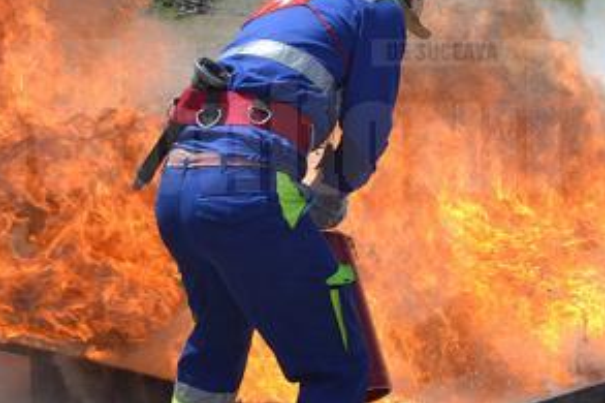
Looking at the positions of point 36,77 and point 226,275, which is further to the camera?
point 36,77

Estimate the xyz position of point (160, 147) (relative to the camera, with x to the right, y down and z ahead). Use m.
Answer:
(-0.45, -0.17, 4.23)

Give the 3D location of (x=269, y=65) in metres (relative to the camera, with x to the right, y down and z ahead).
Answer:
(-0.10, -0.40, 3.88)

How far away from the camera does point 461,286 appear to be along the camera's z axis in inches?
203

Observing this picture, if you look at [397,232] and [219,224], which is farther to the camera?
[397,232]

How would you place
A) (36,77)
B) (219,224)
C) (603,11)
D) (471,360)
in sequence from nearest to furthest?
(219,224) → (471,360) → (36,77) → (603,11)

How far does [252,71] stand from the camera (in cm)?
390

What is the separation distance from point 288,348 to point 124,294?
5.15 ft

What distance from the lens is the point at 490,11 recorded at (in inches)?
284

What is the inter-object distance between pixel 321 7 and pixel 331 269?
0.80m

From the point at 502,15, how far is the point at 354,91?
10.5 ft

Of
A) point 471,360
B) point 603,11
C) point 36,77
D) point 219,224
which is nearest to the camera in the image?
point 219,224

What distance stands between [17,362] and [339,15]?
2.40 m

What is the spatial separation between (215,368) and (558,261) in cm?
176

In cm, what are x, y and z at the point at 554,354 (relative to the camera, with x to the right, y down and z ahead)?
(95, 58, 511)

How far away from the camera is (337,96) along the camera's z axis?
13.1 feet

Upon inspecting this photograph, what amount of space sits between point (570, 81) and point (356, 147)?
2.05 m

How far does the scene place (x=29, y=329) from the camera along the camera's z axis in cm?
532

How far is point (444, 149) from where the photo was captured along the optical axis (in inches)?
220

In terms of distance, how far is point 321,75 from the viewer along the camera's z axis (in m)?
3.88

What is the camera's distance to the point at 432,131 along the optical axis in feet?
18.5

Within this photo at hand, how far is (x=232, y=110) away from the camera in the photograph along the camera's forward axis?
3.87 meters
